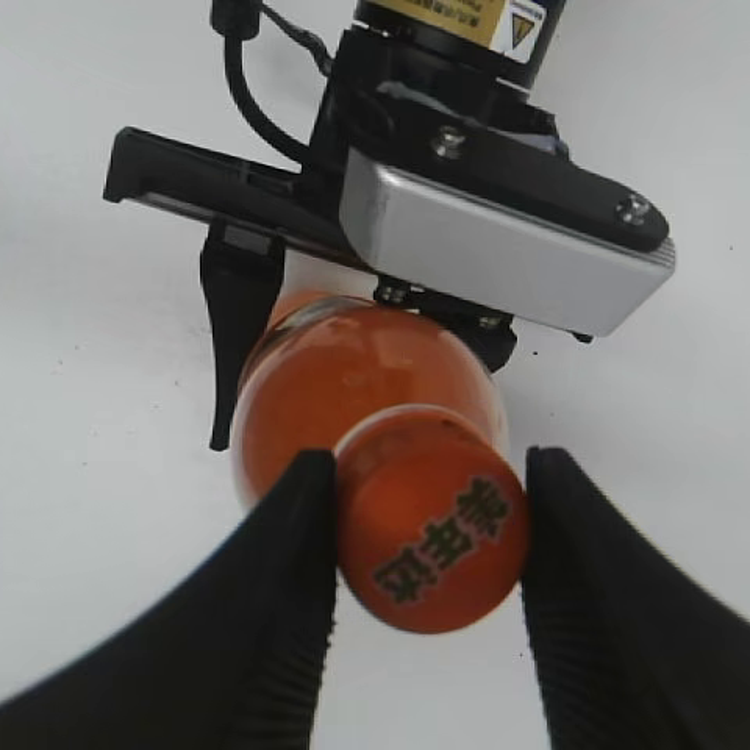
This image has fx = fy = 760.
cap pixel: [433, 525]
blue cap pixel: Blue cap not visible
